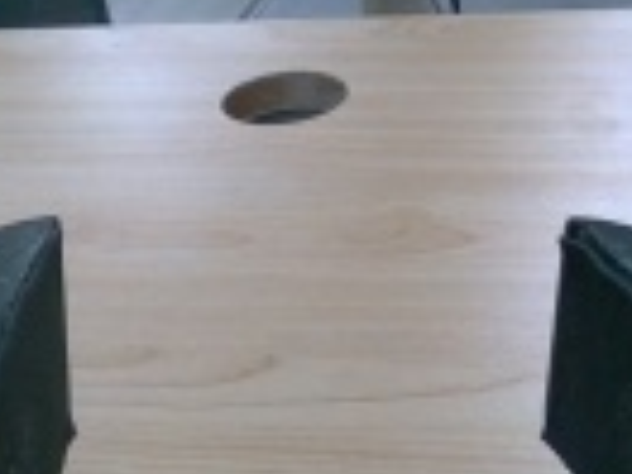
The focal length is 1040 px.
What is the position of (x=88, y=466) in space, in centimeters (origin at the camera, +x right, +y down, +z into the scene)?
(-5.4, 5.5, 24.3)

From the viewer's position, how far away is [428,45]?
444 millimetres

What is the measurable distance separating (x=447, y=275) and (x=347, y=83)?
144 millimetres

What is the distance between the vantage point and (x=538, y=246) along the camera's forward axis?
1.004ft

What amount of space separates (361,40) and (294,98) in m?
0.06

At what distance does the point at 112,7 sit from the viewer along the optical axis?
265.7 centimetres

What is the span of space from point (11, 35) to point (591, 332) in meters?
0.46

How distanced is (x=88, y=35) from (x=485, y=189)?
243mm

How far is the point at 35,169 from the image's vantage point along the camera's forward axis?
38.0 cm

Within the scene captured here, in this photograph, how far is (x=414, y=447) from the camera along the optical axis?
0.787 feet

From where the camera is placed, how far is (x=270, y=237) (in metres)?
0.33

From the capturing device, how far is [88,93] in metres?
0.44

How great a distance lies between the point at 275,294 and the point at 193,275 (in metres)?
0.03

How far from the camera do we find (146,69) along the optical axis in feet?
1.49

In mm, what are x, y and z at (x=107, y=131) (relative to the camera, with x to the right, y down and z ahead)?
(-82, -41, 404)

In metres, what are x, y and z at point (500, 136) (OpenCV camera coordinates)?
(0.063, -0.035, 0.367)

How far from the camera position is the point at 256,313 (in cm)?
29.1
